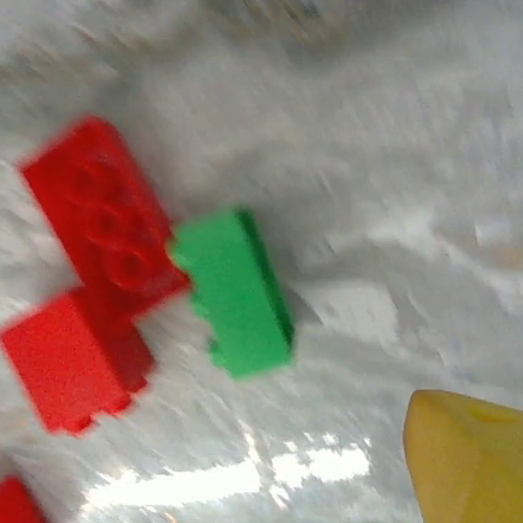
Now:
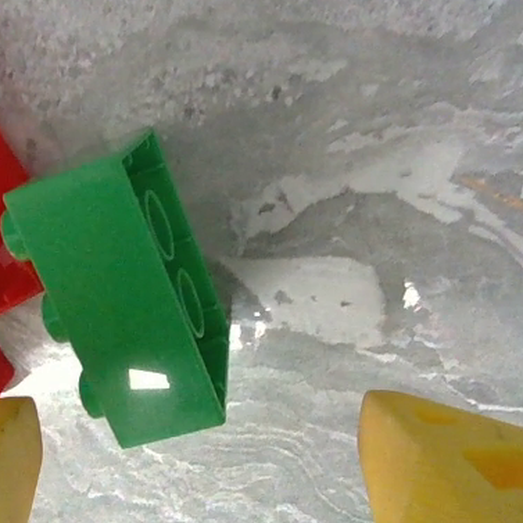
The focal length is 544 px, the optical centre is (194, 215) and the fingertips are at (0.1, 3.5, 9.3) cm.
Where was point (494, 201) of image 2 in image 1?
[460, 243]
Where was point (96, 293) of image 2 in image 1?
[224, 287]
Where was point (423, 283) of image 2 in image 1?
[421, 299]
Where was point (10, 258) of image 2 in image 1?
[171, 275]
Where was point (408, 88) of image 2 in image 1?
[398, 177]
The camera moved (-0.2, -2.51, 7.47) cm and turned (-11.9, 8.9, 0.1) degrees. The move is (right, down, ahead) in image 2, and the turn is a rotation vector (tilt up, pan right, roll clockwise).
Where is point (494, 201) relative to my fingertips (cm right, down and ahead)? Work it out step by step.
Same point in image 1: (460, 243)
Lens distortion: small
Without the rotation = (460, 243) rotated by (11.9, -8.9, -0.1) degrees = (364, 130)
Shift in x = 364 - 494 = -130 px
Pixels from centre = 364 - 194 = 170 px
Depth = (focal length × move right - pixels from centre × move ahead) / shift = (544 × (-0.2) - 170 × 7.47) / (-130) = (-108.8 - 1269.9) / (-130) = -1378.7 / (-130) = 10.6 cm
Right of the camera = (x - centre x) × depth / focal length = (494 - 194) × 10.6 / 544 = 5.8 cm
Down from the camera = (y - centre y) × depth / focal length = (201 - 215) × 10.6 / 544 = -0.3 cm
Offset = (right, down, depth) - fingertips = (5.8, -0.3, 10.6) - (0.1, 3.5, 9.3) = (5.7, -3.8, 1.3) cm
Would closing now pinch that exact spot? no
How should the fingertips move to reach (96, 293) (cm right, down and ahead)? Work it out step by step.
Same point in image 1: (224, 287)
Lens distortion: small
Without the rotation = (224, 287) rotated by (11.9, -8.9, -0.1) degrees = (139, 173)
Shift in y = 173 - 293 = -120 px
Pixels from centre = 173 - 215 = -42 px
Depth = (focal length × move down - pixels from centre × move ahead) / shift = (544 × (-2.51) - (-42) × 7.47) / (-120) = (-1365.44 - (-313.74)) / (-120) = -1051.7 / (-120) = 8.8 cm
Right of the camera = (x - centre x) × depth / focal length = (96 - 194) × 8.8 / 544 = -1.6 cm
Down from the camera = (y - centre y) × depth / focal length = (293 - 215) × 8.8 / 544 = 1.3 cm
Offset = (right, down, depth) - fingertips = (-1.6, 1.3, 8.8) - (0.1, 3.5, 9.3) = (-1.7, -2.2, -0.5) cm
Would closing now pinch that exact spot? no
